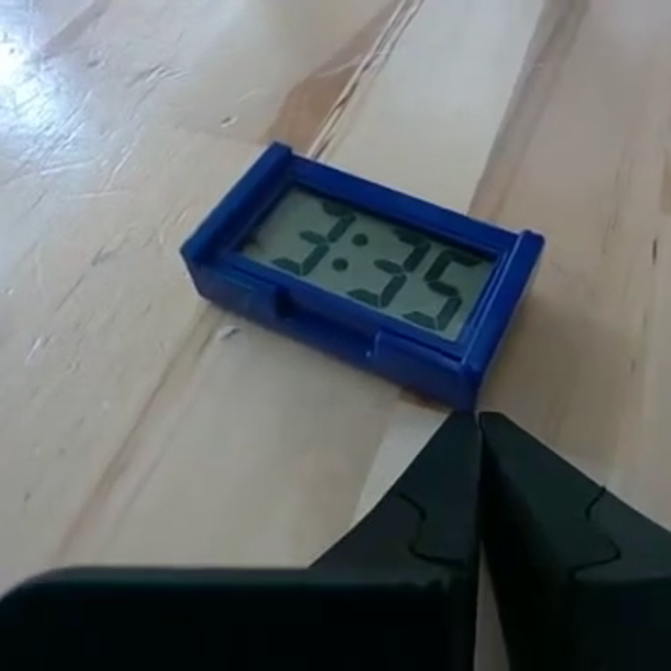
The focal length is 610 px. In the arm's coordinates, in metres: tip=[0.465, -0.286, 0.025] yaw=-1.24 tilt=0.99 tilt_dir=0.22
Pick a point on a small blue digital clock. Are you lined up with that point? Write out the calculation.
Small blue digital clock: pixel (366, 271)
Spot straight below the gripper: (471, 447)
Gap right in the picture ≈ -0.022 m
Gap up in the picture ≈ 0.022 m
Picture right, in the arm's axes = (cos(yaw), sin(yaw)) = (cos(-1.24), sin(-1.24)) = (0.325, -0.946)
Picture up, in the arm's axes = (-sin(yaw), cos(yaw)) = (0.946, 0.325)
Move = gap right × picture right + gap up × picture up = -0.022 × (0.325, -0.946) + 0.022 × (0.946, 0.325) = (0.014, 0.028) m
New position = tip + move = (0.465, -0.286) + (0.014, 0.028) = (0.479, -0.258) m
Distance to move = √(0.014² + 0.028²) = 0.031 m
Lined up (within 0.02 m)? 0.031 ≥ 0.02, so no
